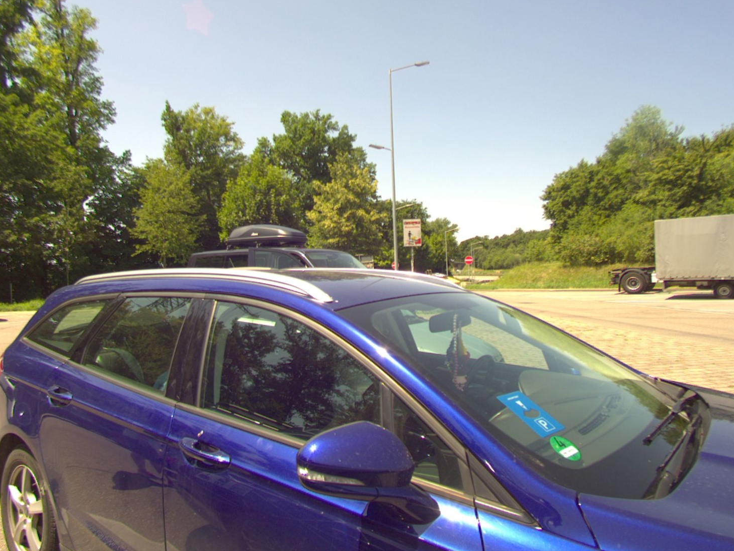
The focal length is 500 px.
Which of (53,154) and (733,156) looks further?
(733,156)

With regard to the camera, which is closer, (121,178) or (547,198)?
(121,178)

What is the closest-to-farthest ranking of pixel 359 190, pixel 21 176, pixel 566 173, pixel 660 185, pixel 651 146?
pixel 359 190 → pixel 21 176 → pixel 660 185 → pixel 651 146 → pixel 566 173

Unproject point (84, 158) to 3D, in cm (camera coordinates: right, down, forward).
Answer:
(-2059, -824, 3465)

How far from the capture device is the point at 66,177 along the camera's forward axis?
2404cm

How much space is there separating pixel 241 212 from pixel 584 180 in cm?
3160

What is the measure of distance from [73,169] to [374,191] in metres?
18.3

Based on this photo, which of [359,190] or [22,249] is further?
[22,249]

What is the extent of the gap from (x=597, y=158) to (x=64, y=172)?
47.1 metres

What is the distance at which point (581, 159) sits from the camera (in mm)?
49986

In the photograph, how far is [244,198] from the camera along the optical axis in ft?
113

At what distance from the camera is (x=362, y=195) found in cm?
2549

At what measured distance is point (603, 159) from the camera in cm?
5977

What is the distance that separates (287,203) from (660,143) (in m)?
31.9

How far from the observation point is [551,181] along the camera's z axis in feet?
172

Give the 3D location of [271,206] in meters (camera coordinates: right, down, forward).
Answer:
(-6.63, -4.66, 34.27)

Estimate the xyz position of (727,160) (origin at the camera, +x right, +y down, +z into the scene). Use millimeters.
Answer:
(25423, -7935, 38287)

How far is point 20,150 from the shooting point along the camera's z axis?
24.8 m

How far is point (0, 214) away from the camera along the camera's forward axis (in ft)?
82.7

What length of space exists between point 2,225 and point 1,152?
656cm

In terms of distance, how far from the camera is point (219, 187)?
49199mm

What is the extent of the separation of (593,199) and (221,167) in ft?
115

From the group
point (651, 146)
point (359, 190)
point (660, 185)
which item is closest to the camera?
point (359, 190)
